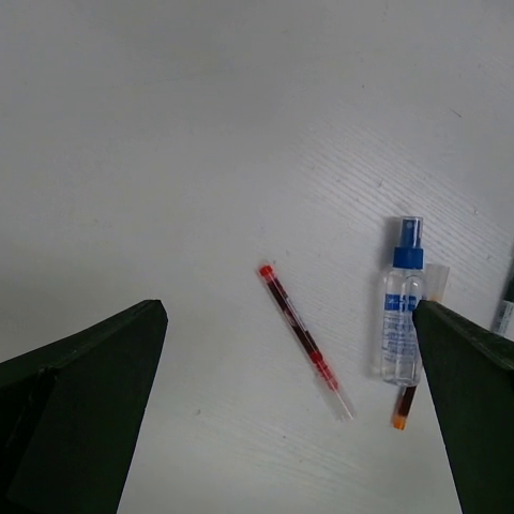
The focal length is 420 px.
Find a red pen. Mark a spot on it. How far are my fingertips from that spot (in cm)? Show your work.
Where the fingertips would meet: pixel (289, 308), depth ≈ 14.9 cm
Red pen: pixel (335, 395), depth ≈ 33.9 cm
Forward = object depth - fingertip depth = 33.9 - 14.9 = 19.0 cm
Right of the fingertips ≈ 3.0 cm
Down from the fingertips ≈ 9.1 cm
Total distance = √(forward² + right² + down²) = √(19.0² + 3.0² + 9.1²) = 21.3 cm
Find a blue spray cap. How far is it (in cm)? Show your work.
Position in the image: (408, 256)
Edges: (408, 217), (408, 268)
Size in the image = 268 - 217 = 51 px
True size ≈ 3.8 cm
Distance from the camera = focal length × true size / size in the image = 420 × 3.8 / 51 = 31.3 cm
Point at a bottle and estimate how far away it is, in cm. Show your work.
Position in the image: (406, 284)
Edges: (399, 384), (408, 218)
Size in the image = √((408 - 399)² + (384 - 218)²) = 166 px
True size ≈ 12.8 cm
Distance from the camera = focal length × true size / size in the image = 420 × 12.8 / 166 = 32.4 cm
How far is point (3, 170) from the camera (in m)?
0.275
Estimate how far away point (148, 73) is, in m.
0.289
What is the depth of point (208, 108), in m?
0.299
